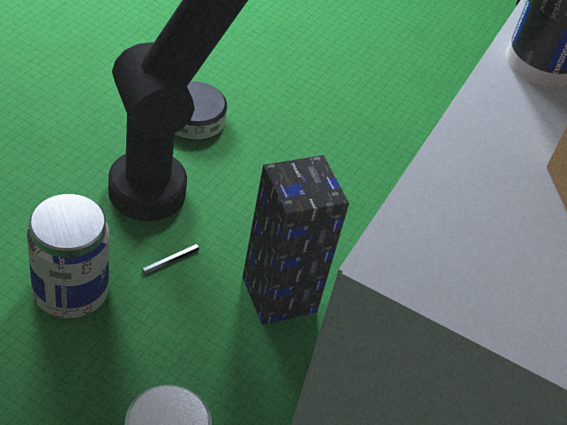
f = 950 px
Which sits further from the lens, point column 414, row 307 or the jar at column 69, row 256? The jar at column 69, row 256.
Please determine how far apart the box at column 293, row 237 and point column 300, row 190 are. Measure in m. About 0.049 m.
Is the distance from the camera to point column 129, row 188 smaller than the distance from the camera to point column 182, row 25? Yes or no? No.
